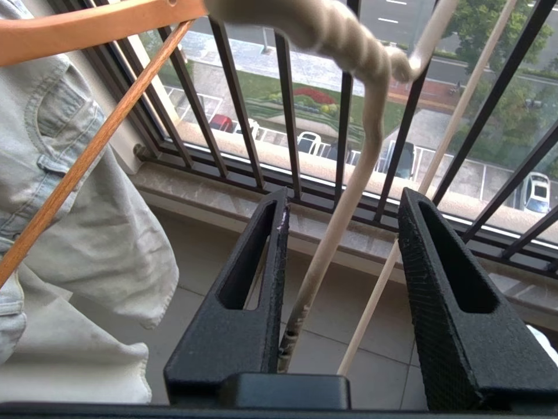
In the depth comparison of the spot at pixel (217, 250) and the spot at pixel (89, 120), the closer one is the spot at pixel (89, 120).
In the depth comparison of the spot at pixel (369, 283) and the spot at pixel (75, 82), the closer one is the spot at pixel (75, 82).
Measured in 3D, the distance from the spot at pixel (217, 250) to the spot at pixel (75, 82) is 826mm.
